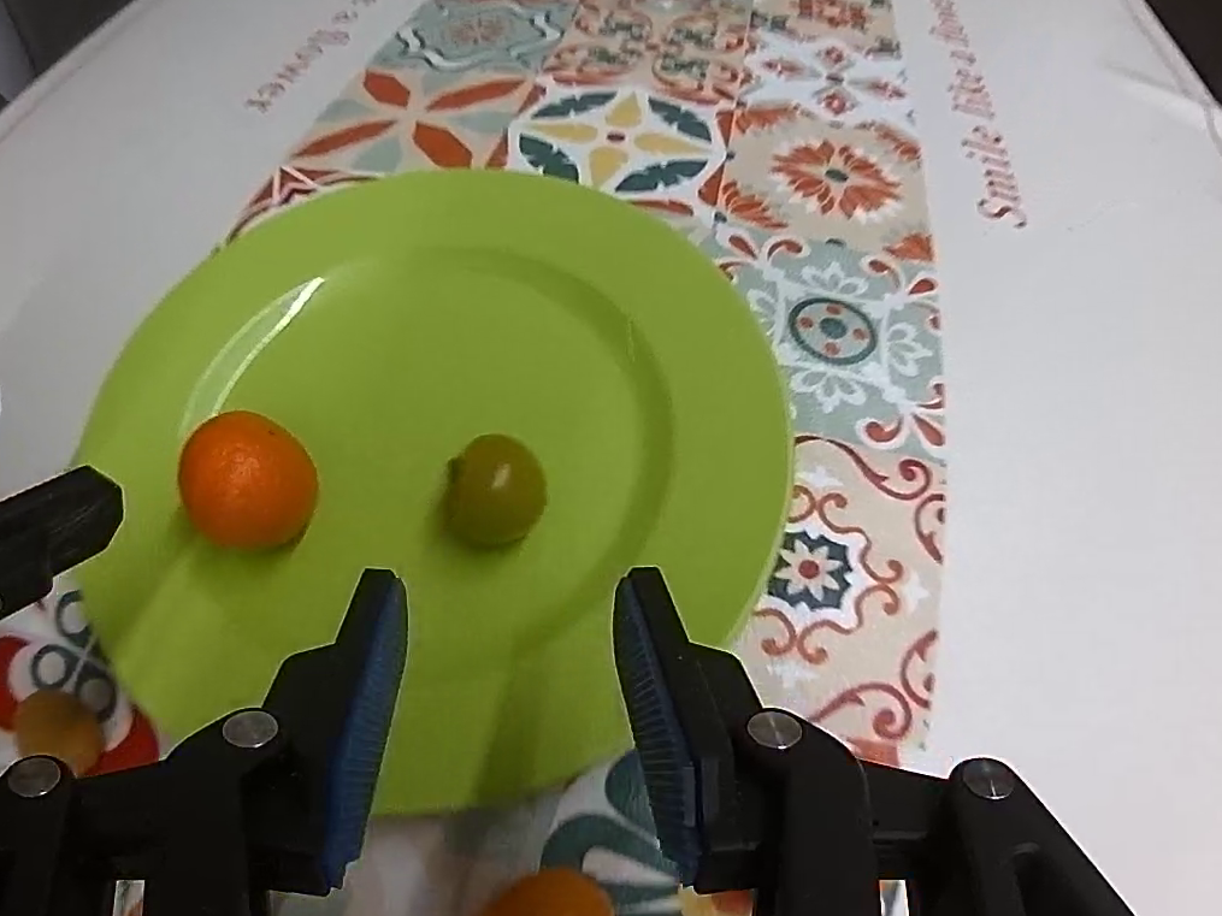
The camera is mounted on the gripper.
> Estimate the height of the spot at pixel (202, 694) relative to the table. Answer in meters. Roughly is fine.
0.02 meters
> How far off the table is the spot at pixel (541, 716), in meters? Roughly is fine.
0.02 meters
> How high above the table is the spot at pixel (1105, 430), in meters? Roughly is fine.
0.00 meters
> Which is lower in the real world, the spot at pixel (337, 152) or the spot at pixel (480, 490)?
the spot at pixel (337, 152)
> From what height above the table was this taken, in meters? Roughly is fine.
0.19 meters
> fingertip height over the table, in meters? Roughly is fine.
0.07 meters
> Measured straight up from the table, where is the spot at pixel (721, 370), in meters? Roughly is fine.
0.02 meters
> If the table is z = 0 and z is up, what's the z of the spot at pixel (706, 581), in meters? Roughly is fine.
0.02 meters
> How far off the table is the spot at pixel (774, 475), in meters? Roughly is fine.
0.02 meters
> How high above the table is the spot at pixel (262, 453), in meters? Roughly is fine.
0.03 meters
